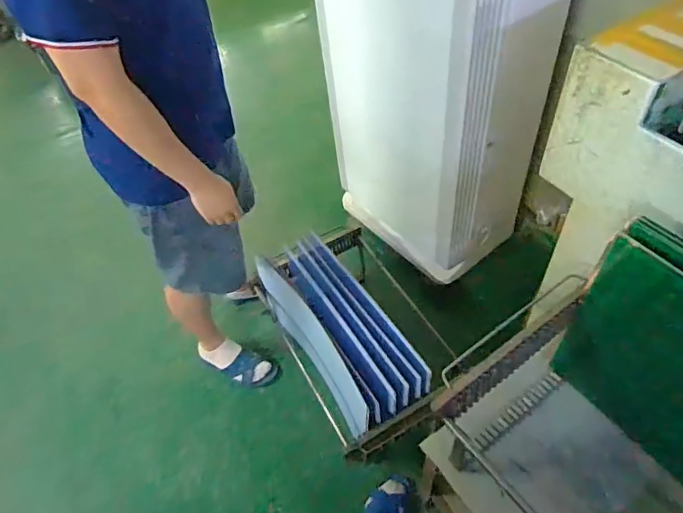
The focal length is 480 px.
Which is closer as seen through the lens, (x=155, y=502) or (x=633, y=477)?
(x=633, y=477)

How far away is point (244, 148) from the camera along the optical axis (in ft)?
6.667

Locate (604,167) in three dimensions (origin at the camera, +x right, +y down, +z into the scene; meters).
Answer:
(0.429, -0.145, 0.756)

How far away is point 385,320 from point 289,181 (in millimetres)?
931

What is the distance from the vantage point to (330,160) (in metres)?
2.030

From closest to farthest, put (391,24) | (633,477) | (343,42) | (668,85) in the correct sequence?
(668,85) → (633,477) → (391,24) → (343,42)

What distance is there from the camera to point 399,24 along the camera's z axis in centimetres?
120.5

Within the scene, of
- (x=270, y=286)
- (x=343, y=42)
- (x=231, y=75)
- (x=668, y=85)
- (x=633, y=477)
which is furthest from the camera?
(x=231, y=75)

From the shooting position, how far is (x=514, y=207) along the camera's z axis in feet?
5.492

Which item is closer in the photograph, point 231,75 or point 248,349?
point 248,349

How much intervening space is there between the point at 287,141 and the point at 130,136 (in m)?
1.251

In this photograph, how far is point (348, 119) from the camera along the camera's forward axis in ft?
5.140

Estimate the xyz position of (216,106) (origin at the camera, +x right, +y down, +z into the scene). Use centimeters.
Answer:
(-24.9, -30.4, 99.3)

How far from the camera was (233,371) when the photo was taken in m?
1.593

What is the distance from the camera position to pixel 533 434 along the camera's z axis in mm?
862

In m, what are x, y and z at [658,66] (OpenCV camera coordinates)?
(0.445, -0.267, 0.646)

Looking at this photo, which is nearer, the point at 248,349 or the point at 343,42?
the point at 343,42

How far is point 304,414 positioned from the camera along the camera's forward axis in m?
1.579

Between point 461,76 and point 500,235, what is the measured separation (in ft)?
2.398

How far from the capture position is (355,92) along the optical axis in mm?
1470

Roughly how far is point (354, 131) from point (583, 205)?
2.954ft

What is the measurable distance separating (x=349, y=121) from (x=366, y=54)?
0.266 meters

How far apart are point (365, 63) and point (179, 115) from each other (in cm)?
65.3
